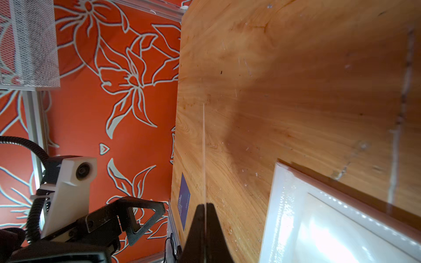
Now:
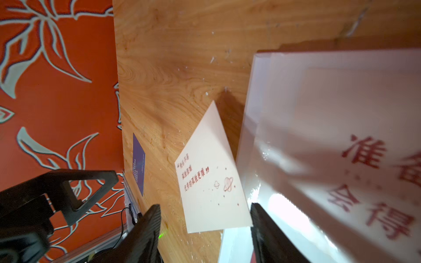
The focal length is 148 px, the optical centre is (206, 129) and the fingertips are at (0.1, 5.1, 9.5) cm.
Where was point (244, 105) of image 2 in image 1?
[269, 194]
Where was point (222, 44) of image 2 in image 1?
[254, 141]
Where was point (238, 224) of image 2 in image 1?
out of view
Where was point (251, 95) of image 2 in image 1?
[274, 191]
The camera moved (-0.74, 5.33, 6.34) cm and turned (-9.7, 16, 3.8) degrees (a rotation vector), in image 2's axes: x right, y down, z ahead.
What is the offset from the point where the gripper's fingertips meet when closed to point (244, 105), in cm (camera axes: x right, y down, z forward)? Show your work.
Same point in image 1: (269, 194)
Lens distortion: small, but non-square pixels can throw off triangulation
Estimated depth ≈ 12.7 cm
Right of the camera ≈ 3.2 cm
Down from the camera ≈ -1.9 cm
From the fingertips = (right, down, depth) - fingertips = (3.2, -1.9, 12.7) - (0.1, 5.1, 9.5) = (3.1, -7.0, 3.2) cm
Between the fingers? no
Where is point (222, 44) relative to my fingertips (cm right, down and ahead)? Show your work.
Same point in image 1: (254, 141)
Lens distortion: small, but non-square pixels can throw off triangulation
Estimated depth ≈ 14.0 cm
Right of the camera ≈ 1.5 cm
Down from the camera ≈ -7.5 cm
From the fingertips = (right, down, depth) - fingertips = (1.5, -7.5, 14.0) - (0.1, 5.1, 9.5) = (1.4, -12.6, 4.5) cm
Between the fingers? no
